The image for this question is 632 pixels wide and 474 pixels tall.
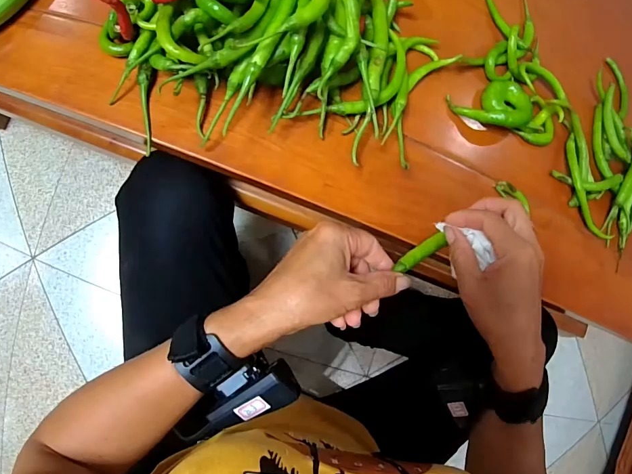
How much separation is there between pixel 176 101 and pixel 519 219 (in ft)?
0.957

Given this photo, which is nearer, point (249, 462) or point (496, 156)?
point (249, 462)

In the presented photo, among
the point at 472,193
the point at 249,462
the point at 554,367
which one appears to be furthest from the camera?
the point at 554,367

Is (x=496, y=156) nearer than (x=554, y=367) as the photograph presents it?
Yes

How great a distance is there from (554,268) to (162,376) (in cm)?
36.7

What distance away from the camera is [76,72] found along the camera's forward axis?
1.027 feet

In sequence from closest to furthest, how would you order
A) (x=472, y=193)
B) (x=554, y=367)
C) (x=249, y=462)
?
(x=249, y=462), (x=472, y=193), (x=554, y=367)

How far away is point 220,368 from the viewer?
0.838 ft

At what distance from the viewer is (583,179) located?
0.366m

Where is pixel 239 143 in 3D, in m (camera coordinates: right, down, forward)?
(-0.062, -0.075, 0.328)

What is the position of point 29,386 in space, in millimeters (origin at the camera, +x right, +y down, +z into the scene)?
(-665, 338, 751)

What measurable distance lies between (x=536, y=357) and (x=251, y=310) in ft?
0.709

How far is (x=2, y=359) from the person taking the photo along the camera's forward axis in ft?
2.440

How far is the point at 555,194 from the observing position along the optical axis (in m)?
0.377

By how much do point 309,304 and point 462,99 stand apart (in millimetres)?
243

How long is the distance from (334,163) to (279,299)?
0.128 meters

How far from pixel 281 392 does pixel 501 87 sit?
32.8cm

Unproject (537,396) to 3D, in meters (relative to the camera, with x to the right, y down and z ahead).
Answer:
(0.176, 0.128, 0.282)

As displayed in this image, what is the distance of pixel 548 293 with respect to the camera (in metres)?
0.368

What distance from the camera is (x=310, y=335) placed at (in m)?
0.879

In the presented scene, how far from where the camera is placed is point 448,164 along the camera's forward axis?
1.157 feet

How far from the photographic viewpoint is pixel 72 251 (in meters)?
0.812

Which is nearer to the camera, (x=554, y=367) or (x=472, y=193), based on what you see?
(x=472, y=193)
